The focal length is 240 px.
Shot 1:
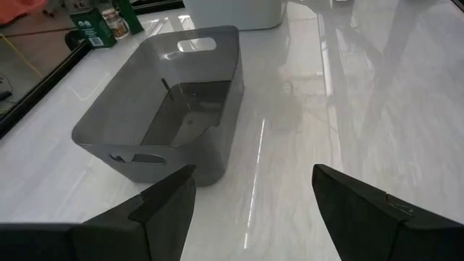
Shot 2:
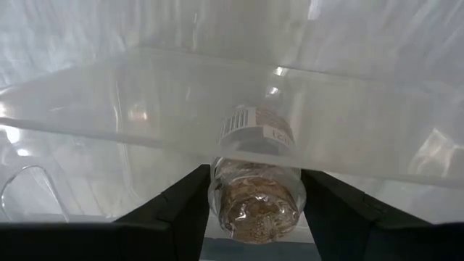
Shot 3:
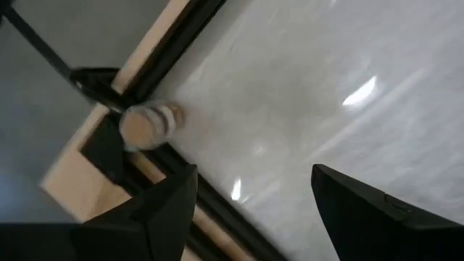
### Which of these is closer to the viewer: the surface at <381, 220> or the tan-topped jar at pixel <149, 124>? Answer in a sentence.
Of the surface at <381, 220> and the tan-topped jar at pixel <149, 124>, the shallower in depth is the surface at <381, 220>.

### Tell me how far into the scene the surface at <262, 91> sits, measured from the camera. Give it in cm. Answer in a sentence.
The camera depth at the surface at <262, 91> is 24 cm.

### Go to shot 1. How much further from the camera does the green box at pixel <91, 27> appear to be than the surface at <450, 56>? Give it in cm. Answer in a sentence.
Subtracting the depth of the surface at <450, 56> from that of the green box at pixel <91, 27> gives 20 cm.

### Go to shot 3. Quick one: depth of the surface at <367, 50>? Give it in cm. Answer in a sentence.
Seen from the camera, the surface at <367, 50> lies at a depth of 21 cm.

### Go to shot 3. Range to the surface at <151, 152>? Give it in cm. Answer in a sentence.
Looking through the camera, the surface at <151, 152> is about 26 cm away.

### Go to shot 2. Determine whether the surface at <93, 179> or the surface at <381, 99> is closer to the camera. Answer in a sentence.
Between the surface at <93, 179> and the surface at <381, 99>, the one more in the foreground is the surface at <381, 99>.

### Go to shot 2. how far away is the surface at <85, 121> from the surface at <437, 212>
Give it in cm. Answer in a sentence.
As the crow flies, the surface at <437, 212> to the surface at <85, 121> is 27 cm.

